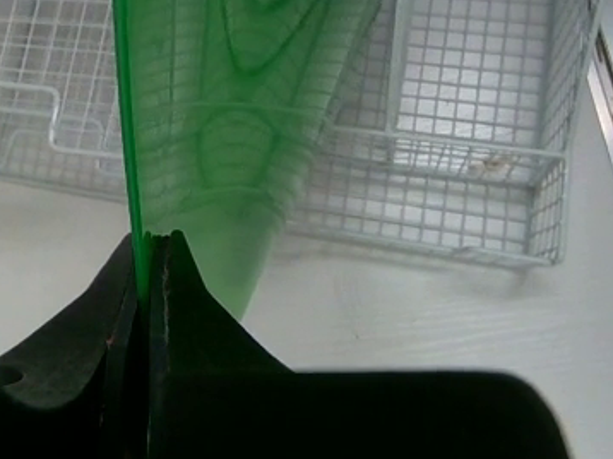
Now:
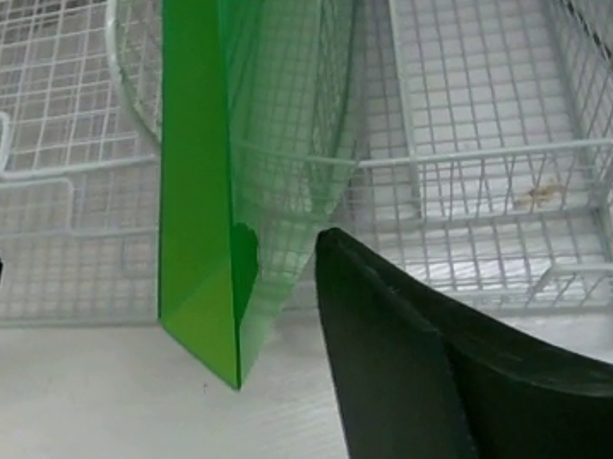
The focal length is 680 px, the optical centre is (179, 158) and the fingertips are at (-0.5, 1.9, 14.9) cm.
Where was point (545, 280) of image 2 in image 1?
[465, 251]
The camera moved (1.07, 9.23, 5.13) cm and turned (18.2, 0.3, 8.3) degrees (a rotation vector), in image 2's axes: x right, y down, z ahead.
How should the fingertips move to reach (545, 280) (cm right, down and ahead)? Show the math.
Match in image 1: (465, 251)
Lens distortion: small
Without the rotation = (465, 251) rotated by (-18.2, -0.3, -8.3) degrees = (514, 440)
Shift in y = 440 - 280 = 160 px
Pixels from centre = 440 - 158 = 282 px
Depth = (focal length * move down - pixels from centre * move ahead) / shift = (680 * 9.23 - 282 * 5.13) / 160 = (6276.4 - 1446.66) / 160 = 4829.74 / 160 = 30.2 cm
Right of the camera = (x - centre x) * depth / focal length = (545 - 179) * 30.2 / 680 = 16.3 cm
Down from the camera = (y - centre y) * depth / focal length = (280 - 158) * 30.2 / 680 = 5.4 cm
Offset = (right, down, depth) - fingertips = (16.3, 5.4, 30.2) - (-0.5, 1.9, 14.9) = (16.8, 3.5, 15.3) cm
Between the fingers? no
